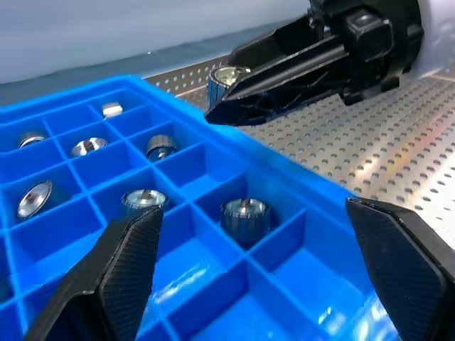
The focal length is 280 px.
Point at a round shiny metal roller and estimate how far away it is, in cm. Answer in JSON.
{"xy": [245, 217], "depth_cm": 18.3}
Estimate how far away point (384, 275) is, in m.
0.080
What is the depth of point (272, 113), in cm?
14.5
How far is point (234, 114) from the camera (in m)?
0.141
